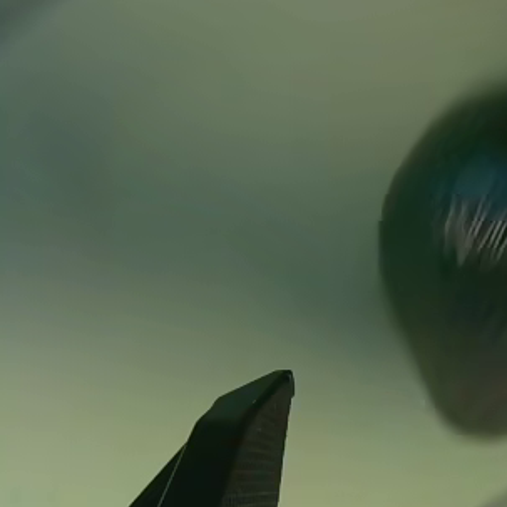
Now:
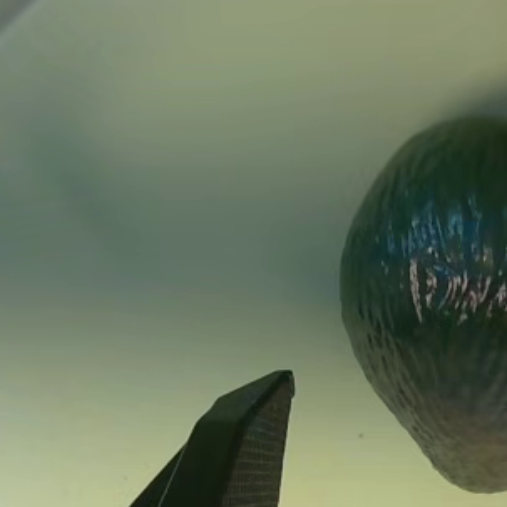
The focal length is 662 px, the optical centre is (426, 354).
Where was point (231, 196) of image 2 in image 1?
[275, 149]
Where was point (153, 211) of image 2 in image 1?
[201, 156]
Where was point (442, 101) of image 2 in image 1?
[472, 82]
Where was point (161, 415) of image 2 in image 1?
[182, 355]
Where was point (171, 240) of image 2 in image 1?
[215, 185]
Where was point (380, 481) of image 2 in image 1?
[379, 434]
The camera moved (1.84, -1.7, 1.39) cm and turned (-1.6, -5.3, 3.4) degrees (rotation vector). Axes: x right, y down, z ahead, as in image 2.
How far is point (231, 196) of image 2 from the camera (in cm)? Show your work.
Match in image 1: (275, 149)
Lens distortion: small
Without the rotation = (275, 149) rotated by (1.6, 5.3, -3.4) degrees = (325, 140)
Shift in x = 325 - 231 = 94 px
Pixels from centre = 325 - 426 = -101 px
Depth = (focal length * move right - pixels from centre * move ahead) / shift = (662 * 1.84 - (-101) * 1.39) / 94 = (1218.08 - (-140.39)) / 94 = 1358.47 / 94 = 14.5 cm
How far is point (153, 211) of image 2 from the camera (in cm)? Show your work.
Match in image 1: (201, 156)
Lens distortion: small
Without the rotation = (201, 156) rotated by (1.6, 5.3, -3.4) degrees = (254, 153)
Shift in x = 254 - 153 = 101 px
Pixels from centre = 254 - 426 = -172 px
Depth = (focal length * move right - pixels from centre * move ahead) / shift = (662 * 1.84 - (-172) * 1.39) / 101 = (1218.08 - (-239.08)) / 101 = 1457.16 / 101 = 14.4 cm
